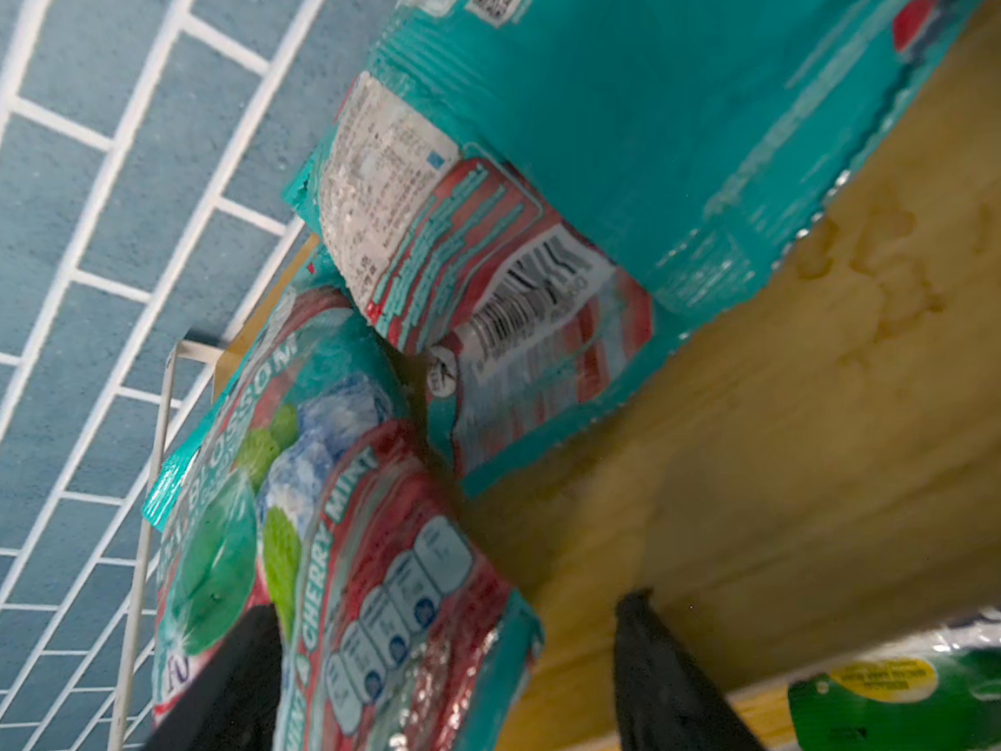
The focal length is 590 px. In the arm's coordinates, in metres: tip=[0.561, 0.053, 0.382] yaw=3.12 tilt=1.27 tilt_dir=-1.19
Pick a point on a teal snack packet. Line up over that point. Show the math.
Teal snack packet: pixel (372, 562)
Spot straight below the gripper: (451, 630)
Offset right in the picture ≈ -0.016 m
Offset up in the picture ≈ 0.012 m
Picture right, in the arm's axes = (cos(yaw), sin(yaw)) = (cos(3.12), sin(3.12)) = (-1.000, 0.022)
Picture up, in the arm's axes = (-sin(yaw), cos(yaw)) = (-0.022, -1.000)
Move = offset right · picture right + offset up · picture up = -0.016 · (-1.000, 0.022) + 0.012 · (-0.022, -1.000) = (0.016, -0.012) m
New position = tip + move = (0.561, 0.053) + (0.016, -0.012) = (0.577, 0.041) m
Length of the move = √(0.016² + (-0.012)²) = 0.02000 m
Lined up already (within 0.02 m)? 0.02000 ≥ 0.02, so no
